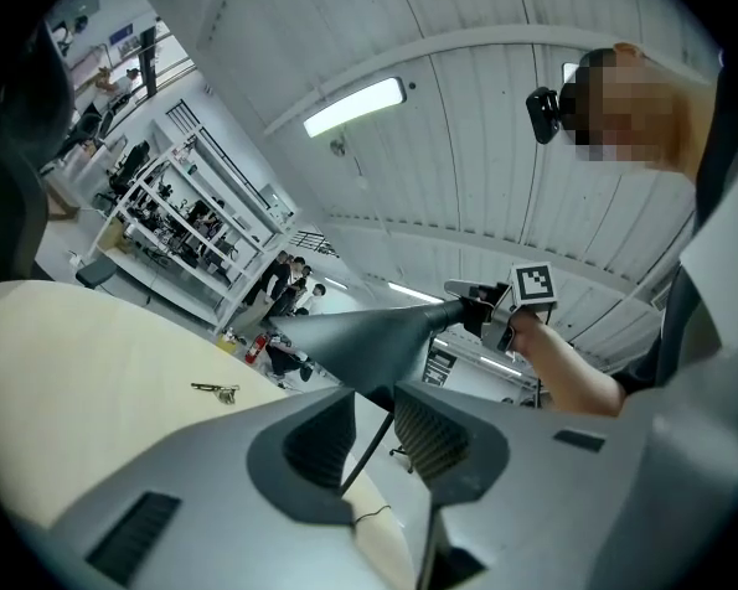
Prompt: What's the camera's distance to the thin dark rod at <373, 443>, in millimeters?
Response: About 235 millimeters

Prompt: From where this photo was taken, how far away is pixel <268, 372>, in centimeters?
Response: About 254.9 centimeters

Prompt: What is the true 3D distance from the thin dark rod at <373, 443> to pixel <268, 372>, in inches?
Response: About 115.2 inches

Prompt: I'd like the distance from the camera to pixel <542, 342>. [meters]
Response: About 0.214 meters

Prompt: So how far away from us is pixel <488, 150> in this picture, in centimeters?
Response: About 121.4 centimeters

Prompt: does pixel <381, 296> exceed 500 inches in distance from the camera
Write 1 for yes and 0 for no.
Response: 0

